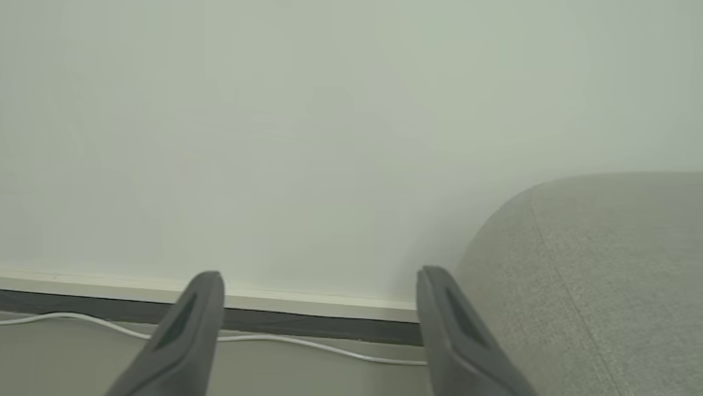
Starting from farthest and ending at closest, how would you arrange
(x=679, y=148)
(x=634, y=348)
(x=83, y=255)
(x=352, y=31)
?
(x=83, y=255) → (x=679, y=148) → (x=352, y=31) → (x=634, y=348)

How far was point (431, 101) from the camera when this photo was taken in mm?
508

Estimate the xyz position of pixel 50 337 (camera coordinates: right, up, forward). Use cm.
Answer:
(-43.5, -20.0, 64.2)

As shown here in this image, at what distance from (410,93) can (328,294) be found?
29.7cm

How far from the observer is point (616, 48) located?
0.474m

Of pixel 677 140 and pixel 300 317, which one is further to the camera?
pixel 300 317

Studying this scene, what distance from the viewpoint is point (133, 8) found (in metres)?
0.467

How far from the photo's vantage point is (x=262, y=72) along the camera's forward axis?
49.7 cm

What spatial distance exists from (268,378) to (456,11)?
1.576 ft

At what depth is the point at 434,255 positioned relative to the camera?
0.607m

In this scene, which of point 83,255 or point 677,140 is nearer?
point 677,140

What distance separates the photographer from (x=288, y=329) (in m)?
0.672

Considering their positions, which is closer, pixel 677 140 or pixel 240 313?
pixel 677 140

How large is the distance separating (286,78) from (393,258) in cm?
26.2

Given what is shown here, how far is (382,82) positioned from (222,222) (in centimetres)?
26.3

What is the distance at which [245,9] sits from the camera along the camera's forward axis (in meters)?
0.466

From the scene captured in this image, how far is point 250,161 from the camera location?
0.551 metres

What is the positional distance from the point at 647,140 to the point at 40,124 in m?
0.666

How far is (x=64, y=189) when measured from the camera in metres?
0.578

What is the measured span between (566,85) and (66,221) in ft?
2.013

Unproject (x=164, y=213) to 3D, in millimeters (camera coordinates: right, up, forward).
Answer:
(-239, -18, 592)

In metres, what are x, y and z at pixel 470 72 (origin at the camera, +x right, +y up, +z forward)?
(0.115, 0.123, 0.492)

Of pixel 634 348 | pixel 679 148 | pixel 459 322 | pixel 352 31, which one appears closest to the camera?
pixel 459 322
